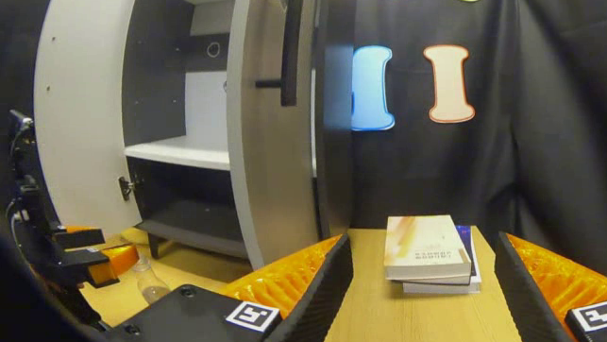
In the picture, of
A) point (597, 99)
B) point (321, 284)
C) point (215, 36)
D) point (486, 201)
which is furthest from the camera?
point (486, 201)

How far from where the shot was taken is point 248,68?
25.7cm

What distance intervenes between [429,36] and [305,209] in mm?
813

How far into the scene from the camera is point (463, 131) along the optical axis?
91.2 cm

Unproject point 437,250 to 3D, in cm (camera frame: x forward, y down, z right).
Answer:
(57.8, 20.5, 26.6)

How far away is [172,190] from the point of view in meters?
0.87

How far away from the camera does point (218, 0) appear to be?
2.550 ft

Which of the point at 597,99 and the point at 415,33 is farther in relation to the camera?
the point at 415,33

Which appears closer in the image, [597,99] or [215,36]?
[597,99]

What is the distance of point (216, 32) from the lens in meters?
0.82

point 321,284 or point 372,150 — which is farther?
point 372,150

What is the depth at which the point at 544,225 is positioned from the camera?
75.8 cm

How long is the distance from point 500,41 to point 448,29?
22.4 cm

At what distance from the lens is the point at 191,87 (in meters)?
0.90

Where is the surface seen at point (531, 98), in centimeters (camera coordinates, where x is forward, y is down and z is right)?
(76.4, -25.9, 76.2)

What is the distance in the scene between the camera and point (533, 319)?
0.07 m

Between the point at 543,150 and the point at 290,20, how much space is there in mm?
935

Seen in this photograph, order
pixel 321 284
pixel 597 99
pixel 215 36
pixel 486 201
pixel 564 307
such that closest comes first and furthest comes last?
1. pixel 564 307
2. pixel 321 284
3. pixel 597 99
4. pixel 215 36
5. pixel 486 201

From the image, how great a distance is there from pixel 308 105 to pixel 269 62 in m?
0.17

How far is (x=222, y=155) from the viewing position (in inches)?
24.79

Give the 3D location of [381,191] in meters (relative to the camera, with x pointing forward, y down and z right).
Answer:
(0.984, 0.080, 0.259)

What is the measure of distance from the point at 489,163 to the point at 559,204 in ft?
1.06

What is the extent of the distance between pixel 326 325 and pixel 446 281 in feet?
1.76
